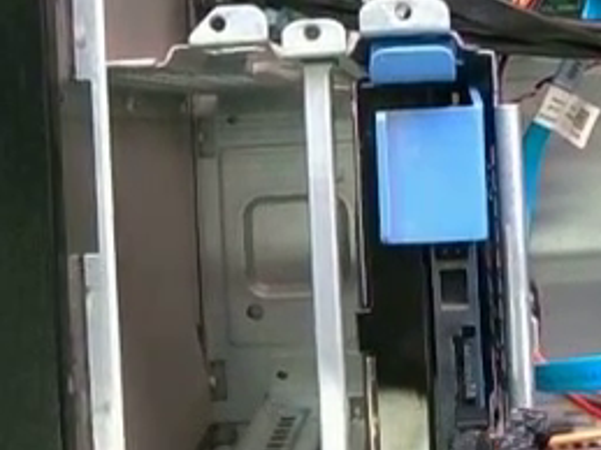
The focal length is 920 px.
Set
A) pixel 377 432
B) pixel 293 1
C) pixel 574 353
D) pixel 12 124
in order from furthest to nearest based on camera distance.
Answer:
1. pixel 574 353
2. pixel 293 1
3. pixel 377 432
4. pixel 12 124

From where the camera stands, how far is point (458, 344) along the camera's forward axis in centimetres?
18.6

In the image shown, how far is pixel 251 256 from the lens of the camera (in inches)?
13.44

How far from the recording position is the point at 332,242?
7.27 inches

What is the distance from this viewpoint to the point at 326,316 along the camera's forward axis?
0.611ft

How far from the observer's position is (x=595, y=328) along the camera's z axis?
0.331m

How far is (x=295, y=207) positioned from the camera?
1.109 ft

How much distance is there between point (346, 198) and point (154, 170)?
4.59 inches

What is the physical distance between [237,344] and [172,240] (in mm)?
57

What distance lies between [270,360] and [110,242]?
6.85 inches

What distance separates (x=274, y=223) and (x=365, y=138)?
15.9 centimetres

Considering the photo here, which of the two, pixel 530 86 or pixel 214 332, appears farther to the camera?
pixel 214 332

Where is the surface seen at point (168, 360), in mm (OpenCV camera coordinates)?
(-38, 40, 290)

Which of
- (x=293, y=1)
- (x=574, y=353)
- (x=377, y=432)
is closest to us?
(x=377, y=432)

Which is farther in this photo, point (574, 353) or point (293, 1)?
point (574, 353)

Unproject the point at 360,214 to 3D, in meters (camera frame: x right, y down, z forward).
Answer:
(0.012, -0.002, 0.184)

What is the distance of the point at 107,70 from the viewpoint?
19.0 cm

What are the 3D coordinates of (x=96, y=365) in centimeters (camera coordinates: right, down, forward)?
(-3.6, 2.5, 17.9)

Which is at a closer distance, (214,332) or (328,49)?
(328,49)

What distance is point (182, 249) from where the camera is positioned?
0.319m

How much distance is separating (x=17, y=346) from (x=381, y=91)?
0.081 metres

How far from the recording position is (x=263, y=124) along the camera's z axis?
336 mm
